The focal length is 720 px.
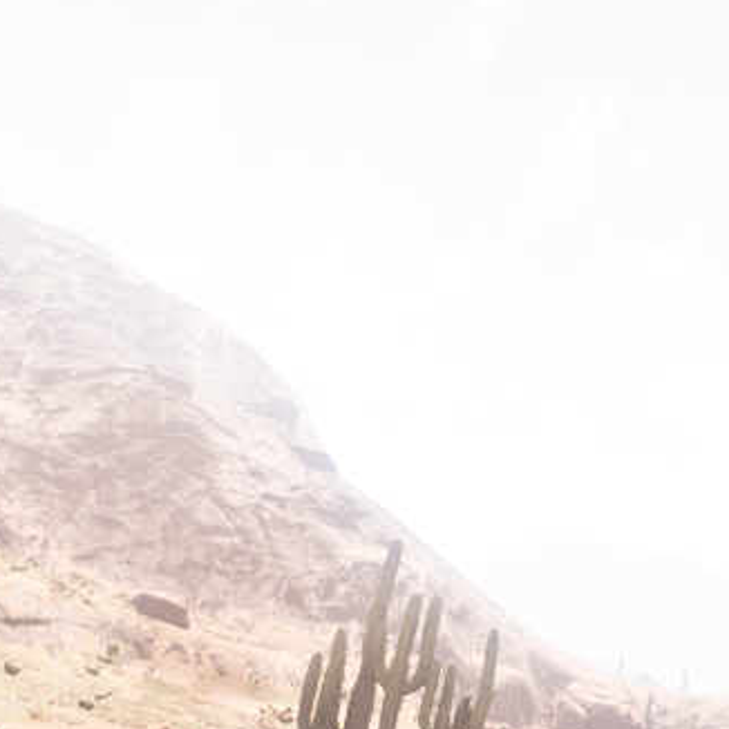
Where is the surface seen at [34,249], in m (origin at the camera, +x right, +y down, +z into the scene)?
(-35.66, -12.11, 87.44)

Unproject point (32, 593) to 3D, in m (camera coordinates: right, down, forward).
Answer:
(-11.06, 8.00, 25.84)

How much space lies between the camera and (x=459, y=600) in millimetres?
53277

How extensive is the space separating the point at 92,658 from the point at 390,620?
25.2 metres

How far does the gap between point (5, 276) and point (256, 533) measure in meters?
44.6

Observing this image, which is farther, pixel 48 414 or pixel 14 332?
pixel 14 332

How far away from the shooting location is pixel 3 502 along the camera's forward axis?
4364cm

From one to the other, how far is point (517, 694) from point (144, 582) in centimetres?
2413

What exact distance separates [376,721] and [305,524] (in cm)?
2773

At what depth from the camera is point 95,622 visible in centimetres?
2649

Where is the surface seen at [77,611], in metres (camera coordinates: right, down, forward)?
(-9.91, 8.92, 26.50)

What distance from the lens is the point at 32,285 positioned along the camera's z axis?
7944 cm

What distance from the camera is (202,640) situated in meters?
29.5

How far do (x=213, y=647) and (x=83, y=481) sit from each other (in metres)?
23.8

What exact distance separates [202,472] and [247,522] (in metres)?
5.62

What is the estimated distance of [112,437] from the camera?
55590mm

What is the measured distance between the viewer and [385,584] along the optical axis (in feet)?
56.9

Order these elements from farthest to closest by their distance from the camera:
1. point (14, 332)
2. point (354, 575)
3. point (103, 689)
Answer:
point (14, 332)
point (354, 575)
point (103, 689)

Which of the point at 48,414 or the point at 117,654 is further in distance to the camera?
the point at 48,414

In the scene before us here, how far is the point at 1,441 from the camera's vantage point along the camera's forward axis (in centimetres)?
5039

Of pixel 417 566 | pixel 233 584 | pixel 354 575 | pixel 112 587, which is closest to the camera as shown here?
pixel 112 587

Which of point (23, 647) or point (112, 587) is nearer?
point (23, 647)

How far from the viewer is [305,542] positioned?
2035 inches
